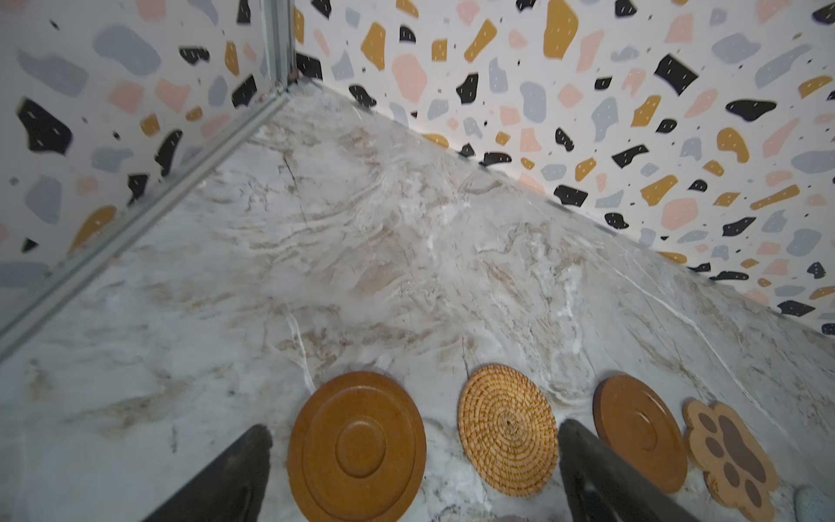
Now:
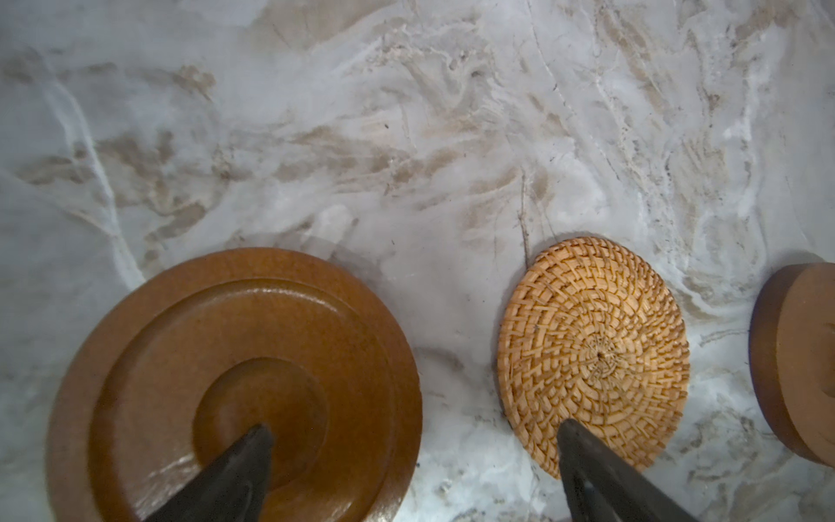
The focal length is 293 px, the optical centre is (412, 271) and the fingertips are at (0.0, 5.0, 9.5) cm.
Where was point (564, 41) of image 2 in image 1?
[474, 281]
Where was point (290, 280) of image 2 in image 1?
[372, 384]
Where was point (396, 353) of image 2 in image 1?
[414, 416]
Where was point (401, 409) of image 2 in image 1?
[417, 443]
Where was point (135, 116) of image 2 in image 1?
[314, 323]
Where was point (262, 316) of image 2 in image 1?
[361, 399]
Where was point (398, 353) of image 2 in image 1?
[415, 416]
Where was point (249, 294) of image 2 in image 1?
[356, 389]
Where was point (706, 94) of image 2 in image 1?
[545, 297]
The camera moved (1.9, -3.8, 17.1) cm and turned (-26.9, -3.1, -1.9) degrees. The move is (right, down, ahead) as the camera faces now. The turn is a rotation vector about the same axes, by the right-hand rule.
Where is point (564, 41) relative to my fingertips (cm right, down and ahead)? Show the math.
In image 1: (474, 281)
Lens distortion: small, but non-square pixels can throw off triangulation
Depth: about 15.0 cm
Right of the camera: about 7.8 cm
Down from the camera: about -11.0 cm
Offset = (right, down, depth) - fingertips = (7.8, -11.0, 15.0) - (0.0, 5.0, 9.5) = (7.8, -16.0, 5.5) cm
Between the fingers? no
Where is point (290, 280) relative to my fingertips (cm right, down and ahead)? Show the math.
In image 1: (372, 384)
Lens distortion: small
Corrected for the turn = (372, 384) rotated by (26.9, 3.1, 1.9) degrees = (389, 240)
Shift in x = 389 - 290 = 99 px
Pixels from centre = 389 - 412 = -23 px
Depth = (focal length * move right - pixels from centre * move ahead) / shift = (293 * 1.9 - (-23) * 17.1) / 99 = (556.7 - (-393.3)) / 99 = 950 / 99 = 9.6 cm
Right of the camera = (x - centre x) * depth / focal length = (290 - 412) * 9.6 / 293 = -4.0 cm
Down from the camera = (y - centre y) * depth / focal length = (280 - 271) * 9.6 / 293 = 0.3 cm
Offset = (right, down, depth) - fingertips = (-4.0, 0.3, 9.6) - (0.0, 5.0, 9.5) = (-4.0, -4.7, 0.1) cm
Between the fingers? no
